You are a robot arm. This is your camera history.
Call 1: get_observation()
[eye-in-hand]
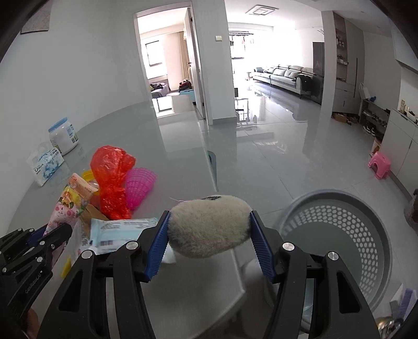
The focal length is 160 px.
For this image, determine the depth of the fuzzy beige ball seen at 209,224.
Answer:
4.0 inches
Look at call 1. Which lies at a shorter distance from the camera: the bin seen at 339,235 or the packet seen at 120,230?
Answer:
the packet
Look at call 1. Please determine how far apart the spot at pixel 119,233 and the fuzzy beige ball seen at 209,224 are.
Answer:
5.2 inches
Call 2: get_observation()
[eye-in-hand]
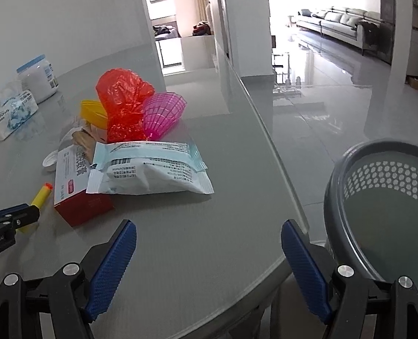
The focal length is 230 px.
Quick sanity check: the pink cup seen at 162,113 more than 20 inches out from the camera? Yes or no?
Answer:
no
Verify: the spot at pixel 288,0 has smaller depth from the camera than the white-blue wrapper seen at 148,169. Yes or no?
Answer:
no
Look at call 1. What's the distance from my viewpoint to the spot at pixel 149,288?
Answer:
5.9 inches
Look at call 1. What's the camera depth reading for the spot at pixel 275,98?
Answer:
132.4 inches
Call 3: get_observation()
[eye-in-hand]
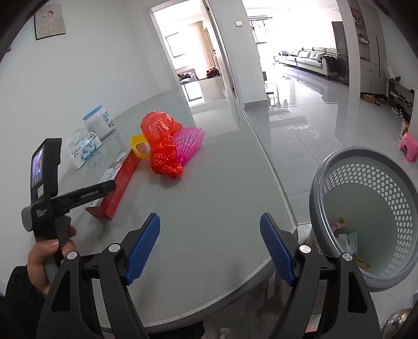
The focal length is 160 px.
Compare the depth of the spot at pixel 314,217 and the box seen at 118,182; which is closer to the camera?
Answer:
the spot at pixel 314,217
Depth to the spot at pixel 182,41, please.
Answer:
160.0 inches
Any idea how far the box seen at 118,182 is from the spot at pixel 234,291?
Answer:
10.3 inches
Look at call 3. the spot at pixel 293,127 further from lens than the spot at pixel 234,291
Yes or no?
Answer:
yes
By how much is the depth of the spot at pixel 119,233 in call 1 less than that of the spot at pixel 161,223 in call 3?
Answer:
1.6 inches
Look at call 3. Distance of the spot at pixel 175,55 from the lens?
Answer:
172.8 inches
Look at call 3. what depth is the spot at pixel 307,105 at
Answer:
75.4 inches
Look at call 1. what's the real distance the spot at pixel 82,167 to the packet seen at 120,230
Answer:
15.4 inches
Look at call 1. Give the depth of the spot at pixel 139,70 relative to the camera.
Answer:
65.5 inches
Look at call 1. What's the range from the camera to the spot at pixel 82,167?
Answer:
15.8 inches
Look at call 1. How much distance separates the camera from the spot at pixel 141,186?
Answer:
9.8 inches
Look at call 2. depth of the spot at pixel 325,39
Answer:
164.0 inches
